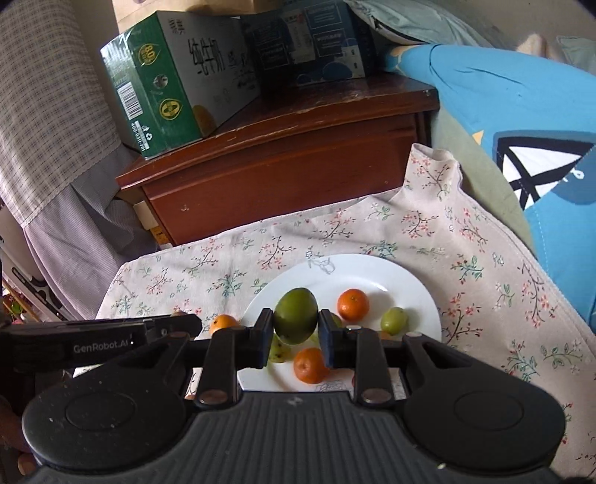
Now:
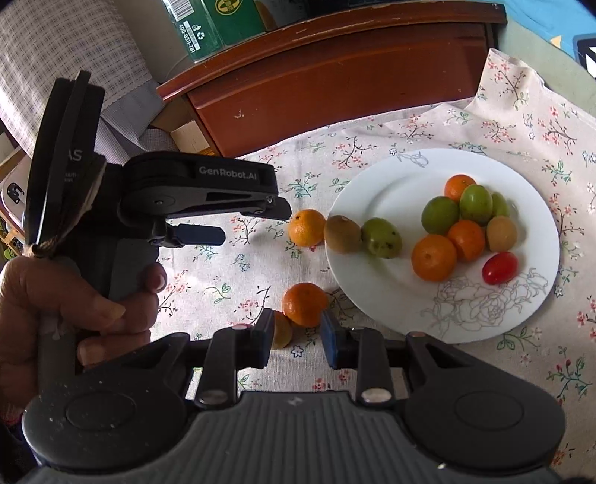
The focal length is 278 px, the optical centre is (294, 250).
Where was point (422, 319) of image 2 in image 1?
hidden
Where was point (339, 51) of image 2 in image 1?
[268, 154]
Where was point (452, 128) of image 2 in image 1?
[371, 224]
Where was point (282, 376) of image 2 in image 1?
hidden
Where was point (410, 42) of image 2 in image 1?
[335, 141]
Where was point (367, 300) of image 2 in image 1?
hidden
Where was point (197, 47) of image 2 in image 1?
[147, 147]
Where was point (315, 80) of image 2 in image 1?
[248, 181]
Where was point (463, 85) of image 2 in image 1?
[391, 176]
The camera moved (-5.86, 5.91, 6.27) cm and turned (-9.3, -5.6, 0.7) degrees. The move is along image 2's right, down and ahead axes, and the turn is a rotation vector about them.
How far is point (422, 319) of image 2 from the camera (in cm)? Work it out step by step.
Same point in image 1: hidden, so can't triangulate
Depth by eye ≈ 16.0 cm
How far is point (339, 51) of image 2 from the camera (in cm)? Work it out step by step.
Same point in image 1: (268, 154)
Lens distortion: too large to triangulate
Depth by eye ≈ 27.5 cm
